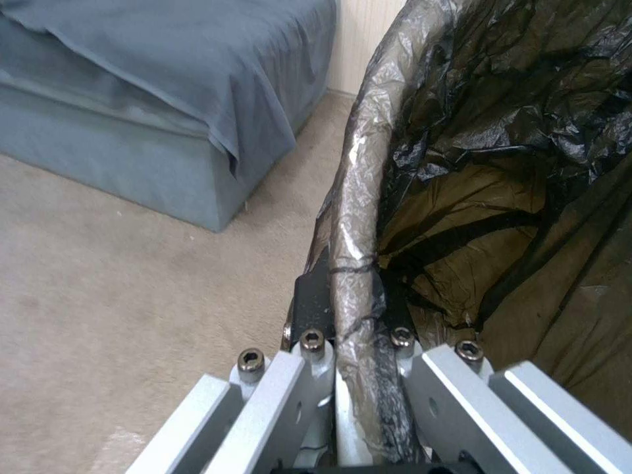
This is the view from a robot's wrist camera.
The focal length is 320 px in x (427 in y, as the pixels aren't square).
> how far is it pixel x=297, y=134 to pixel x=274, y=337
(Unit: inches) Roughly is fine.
24 in
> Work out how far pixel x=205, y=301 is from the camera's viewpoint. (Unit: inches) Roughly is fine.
24 in
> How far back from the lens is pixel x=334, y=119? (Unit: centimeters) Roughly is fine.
114 cm
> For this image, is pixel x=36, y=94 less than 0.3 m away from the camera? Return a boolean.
False
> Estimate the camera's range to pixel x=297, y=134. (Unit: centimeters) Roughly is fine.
104 cm
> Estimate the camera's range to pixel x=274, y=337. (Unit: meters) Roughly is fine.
0.57 m
